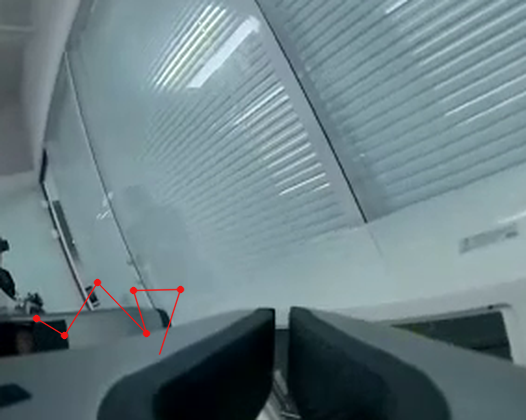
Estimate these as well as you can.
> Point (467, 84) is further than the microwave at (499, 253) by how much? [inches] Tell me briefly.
5.8 inches more distance.
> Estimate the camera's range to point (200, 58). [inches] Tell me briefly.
Around 23.7 inches.
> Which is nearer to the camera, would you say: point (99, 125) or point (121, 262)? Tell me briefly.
Point (99, 125), it seems.
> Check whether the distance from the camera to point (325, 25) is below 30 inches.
yes
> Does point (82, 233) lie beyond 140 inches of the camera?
no
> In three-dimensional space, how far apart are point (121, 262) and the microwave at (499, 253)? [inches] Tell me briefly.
I get 56.8 inches.
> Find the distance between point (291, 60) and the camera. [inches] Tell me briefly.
Estimated at 18.1 inches.
